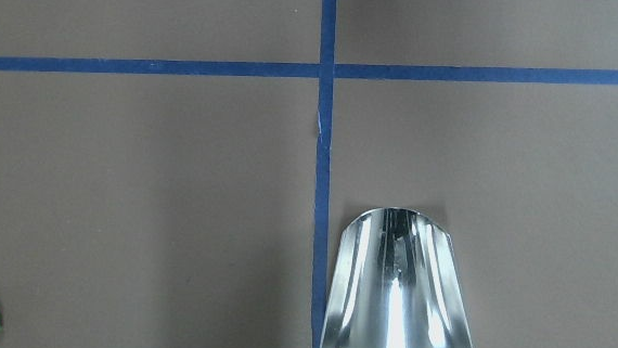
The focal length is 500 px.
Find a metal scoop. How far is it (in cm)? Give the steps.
Position in the image: (396, 337)
Edges: (327, 303), (462, 303)
Span in the image = 462 - 327 = 135 px
True span ~ 8.9 cm
Distance = focal length * true span / span in the image = 500 * 8.9 / 135 = 33.0 cm
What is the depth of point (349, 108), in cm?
35.3
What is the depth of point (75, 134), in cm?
36.1
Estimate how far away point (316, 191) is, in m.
0.354
